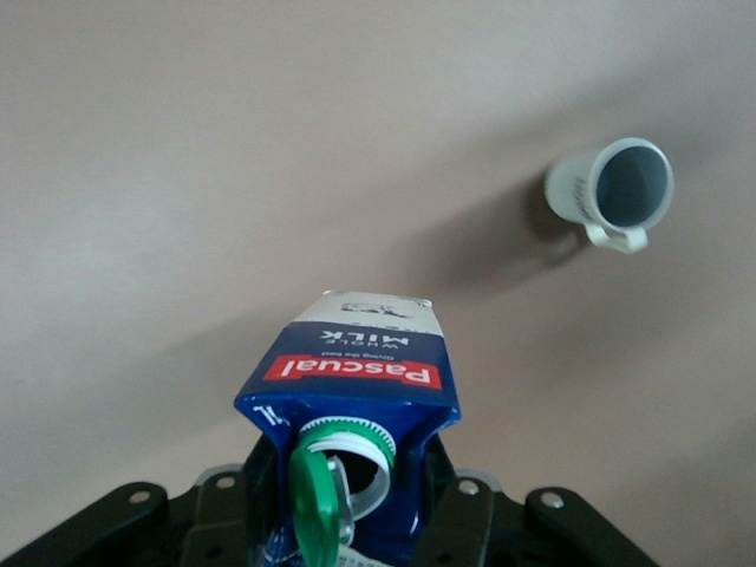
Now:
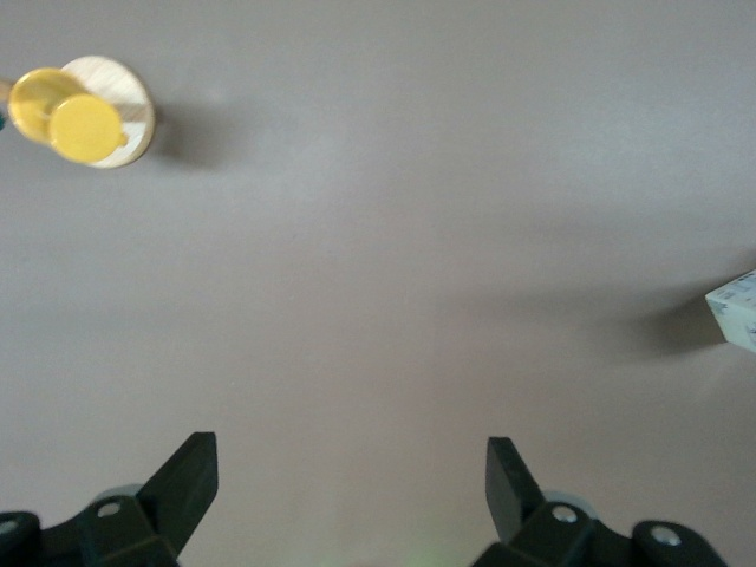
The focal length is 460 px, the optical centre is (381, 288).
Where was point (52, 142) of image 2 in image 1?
out of view
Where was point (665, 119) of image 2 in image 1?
[350, 93]
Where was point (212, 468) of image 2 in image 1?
on the gripper
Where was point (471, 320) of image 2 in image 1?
hidden
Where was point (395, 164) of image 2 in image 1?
[83, 261]
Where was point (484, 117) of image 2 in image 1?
[153, 170]
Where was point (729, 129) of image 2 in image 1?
[421, 77]
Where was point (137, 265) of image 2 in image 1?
out of view
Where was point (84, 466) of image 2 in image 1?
out of view
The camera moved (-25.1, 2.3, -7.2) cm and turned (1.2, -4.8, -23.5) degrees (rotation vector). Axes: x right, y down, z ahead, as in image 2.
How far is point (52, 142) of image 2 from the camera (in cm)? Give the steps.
Same point in image 1: out of view, so can't triangulate
Depth: about 42.8 cm
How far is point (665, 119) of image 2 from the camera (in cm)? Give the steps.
Same point in image 1: (350, 93)
Lens distortion: small
With the camera's turn undone = (350, 93) rotated by (-1.2, 4.8, 23.5) degrees = (466, 115)
Disparity in x = 466 - 665 = -199 px
Pixels from centre = 466 - 381 = 85 px
Depth = (focal length * move right - pixels from centre * move ahead) / disparity = (460 * (-25.1) - 85 * (-7.2)) / (-199) = (-11546 - (-612)) / (-199) = -10934 / (-199) = 54.9 cm
